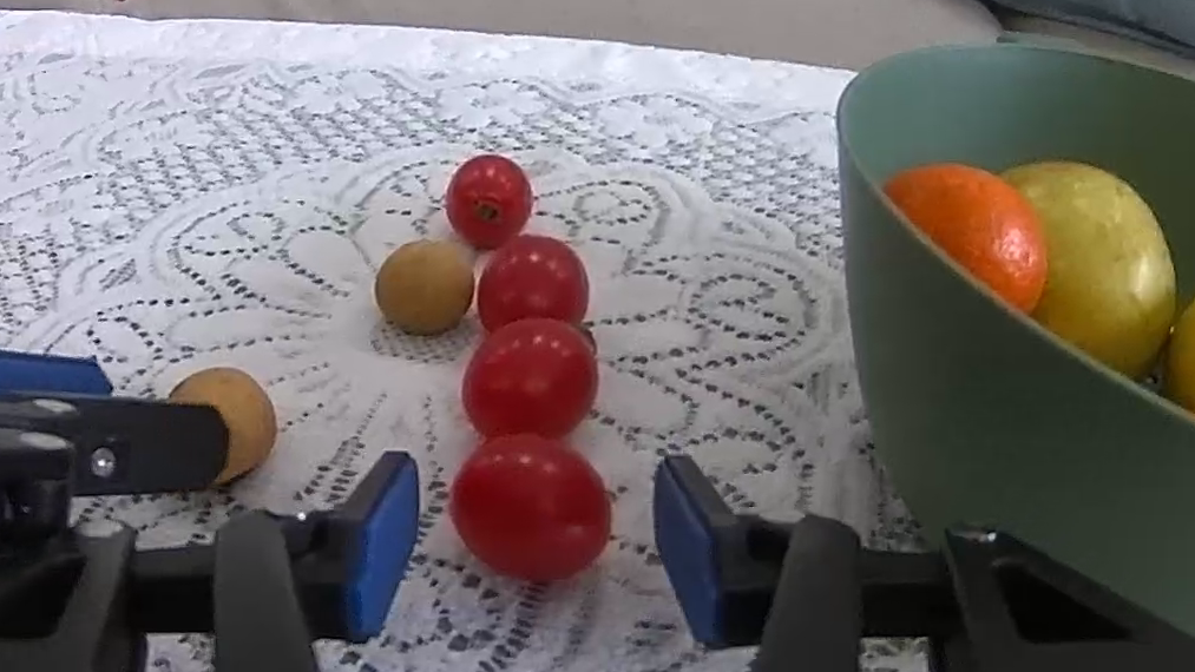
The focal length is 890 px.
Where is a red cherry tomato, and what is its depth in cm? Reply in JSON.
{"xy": [527, 505], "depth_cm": 16.4}
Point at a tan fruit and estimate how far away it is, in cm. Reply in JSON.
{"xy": [422, 287], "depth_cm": 23.9}
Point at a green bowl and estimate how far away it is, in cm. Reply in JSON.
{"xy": [999, 426], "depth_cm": 12.3}
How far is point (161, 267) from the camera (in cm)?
27.7
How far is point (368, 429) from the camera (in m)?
0.213
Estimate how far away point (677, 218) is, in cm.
30.7
